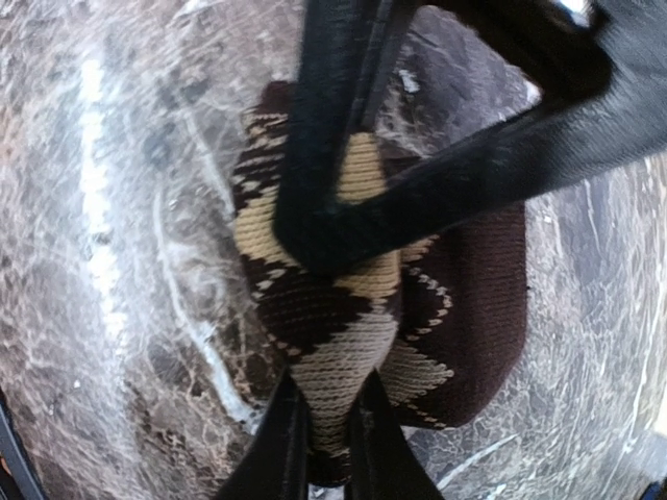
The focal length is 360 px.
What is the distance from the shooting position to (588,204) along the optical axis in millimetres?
135

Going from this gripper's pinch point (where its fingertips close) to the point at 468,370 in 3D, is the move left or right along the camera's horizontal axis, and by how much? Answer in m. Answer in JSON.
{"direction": "right", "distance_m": 0.038}

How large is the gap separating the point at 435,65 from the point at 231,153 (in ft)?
0.243

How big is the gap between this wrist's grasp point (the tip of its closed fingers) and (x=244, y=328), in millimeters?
26

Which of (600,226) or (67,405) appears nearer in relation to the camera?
(67,405)

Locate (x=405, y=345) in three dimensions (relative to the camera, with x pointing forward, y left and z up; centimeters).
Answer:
(8.6, -2.1, -2.4)

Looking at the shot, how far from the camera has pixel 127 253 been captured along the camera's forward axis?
0.081 metres

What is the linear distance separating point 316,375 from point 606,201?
0.560 feet

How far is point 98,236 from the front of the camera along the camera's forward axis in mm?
78

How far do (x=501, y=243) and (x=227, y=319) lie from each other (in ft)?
0.261

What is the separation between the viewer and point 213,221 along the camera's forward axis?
87 millimetres

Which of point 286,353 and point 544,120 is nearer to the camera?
point 544,120

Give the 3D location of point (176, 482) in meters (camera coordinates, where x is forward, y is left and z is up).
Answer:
(0.086, 0.044, -0.070)

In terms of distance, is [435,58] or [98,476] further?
[435,58]

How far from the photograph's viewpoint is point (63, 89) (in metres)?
0.072

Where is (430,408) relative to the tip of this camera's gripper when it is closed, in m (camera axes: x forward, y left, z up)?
(0.007, -0.028, -0.013)

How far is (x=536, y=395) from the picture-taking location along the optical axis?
0.426 feet

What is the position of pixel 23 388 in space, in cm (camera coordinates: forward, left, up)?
(7.1, 8.5, -3.9)

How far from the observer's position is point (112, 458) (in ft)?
0.262

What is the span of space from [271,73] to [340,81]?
0.049m

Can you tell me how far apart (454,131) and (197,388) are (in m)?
0.111

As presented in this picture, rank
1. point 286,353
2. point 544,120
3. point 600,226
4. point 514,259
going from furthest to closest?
point 600,226
point 514,259
point 286,353
point 544,120

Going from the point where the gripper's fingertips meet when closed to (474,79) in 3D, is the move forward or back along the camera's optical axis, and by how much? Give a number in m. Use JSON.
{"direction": "forward", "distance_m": 0.030}

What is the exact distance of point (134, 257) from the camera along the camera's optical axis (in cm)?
8.2

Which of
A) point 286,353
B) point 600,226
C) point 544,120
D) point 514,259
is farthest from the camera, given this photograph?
point 600,226

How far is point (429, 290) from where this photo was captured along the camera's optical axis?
8.6cm

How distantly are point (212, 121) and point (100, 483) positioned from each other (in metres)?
0.112
